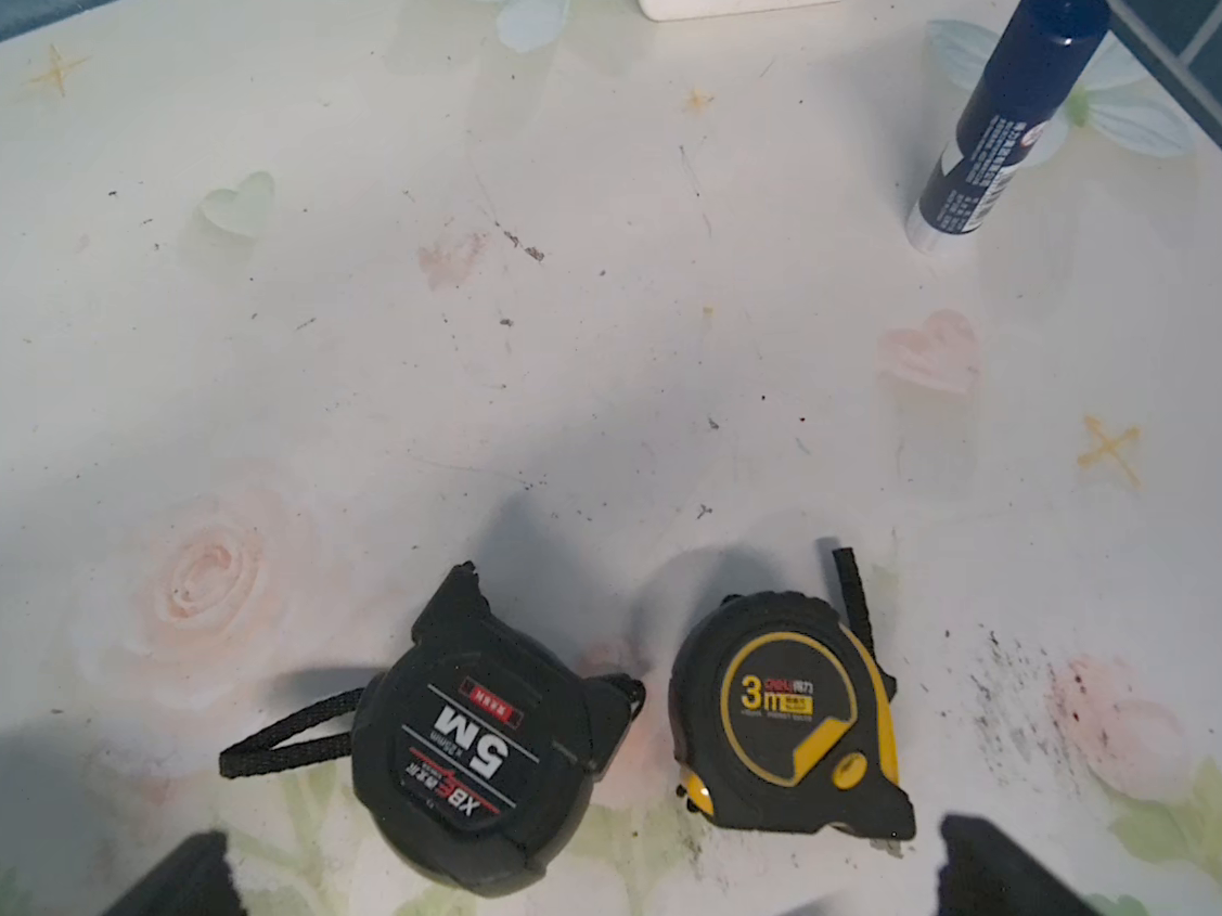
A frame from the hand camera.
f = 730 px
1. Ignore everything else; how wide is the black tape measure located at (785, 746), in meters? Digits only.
0.064
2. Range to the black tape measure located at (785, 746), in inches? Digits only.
8.1
